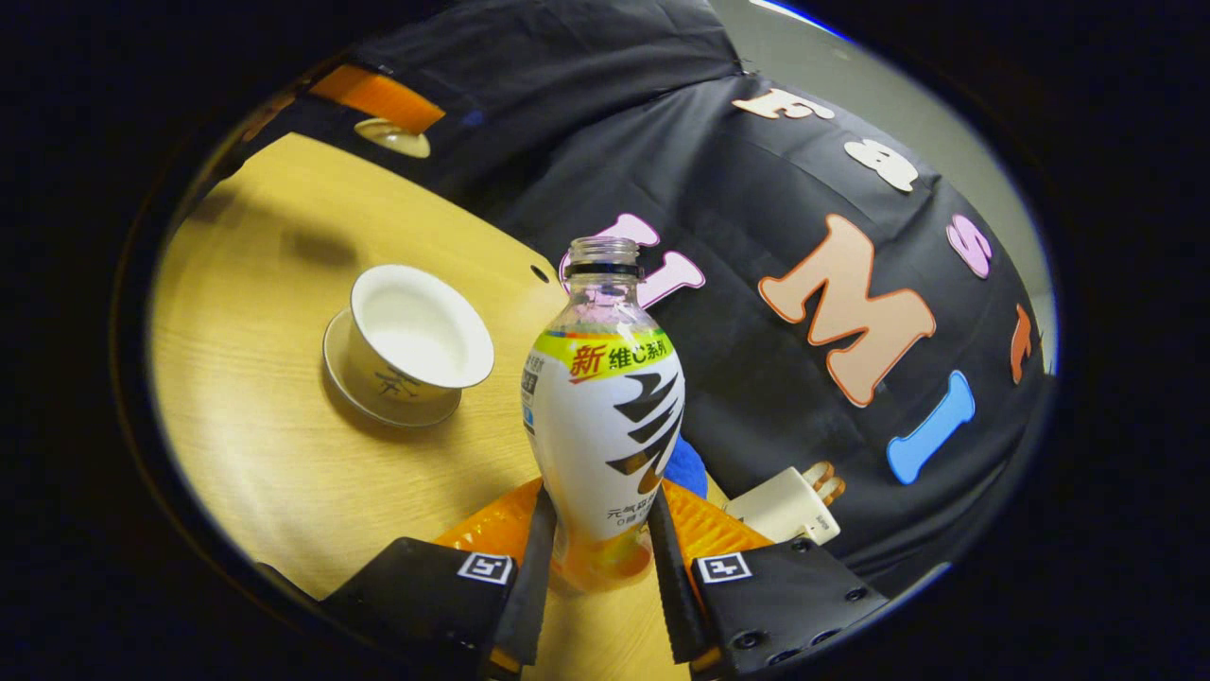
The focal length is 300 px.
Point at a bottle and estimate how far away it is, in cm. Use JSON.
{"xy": [602, 381], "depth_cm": 8.7}
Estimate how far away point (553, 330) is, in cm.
9.8
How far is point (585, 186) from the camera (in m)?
0.770
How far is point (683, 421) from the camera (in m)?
0.624
